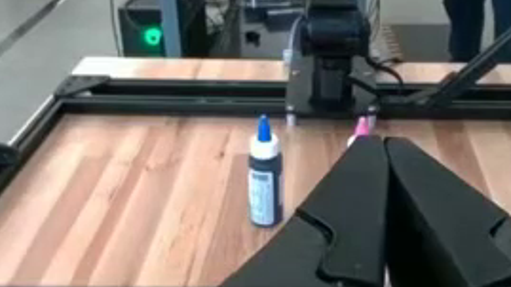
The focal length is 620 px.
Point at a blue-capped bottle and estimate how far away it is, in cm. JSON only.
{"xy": [264, 170], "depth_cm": 60.1}
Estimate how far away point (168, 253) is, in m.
0.58
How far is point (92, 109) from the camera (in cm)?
82.4
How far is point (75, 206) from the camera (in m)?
0.65
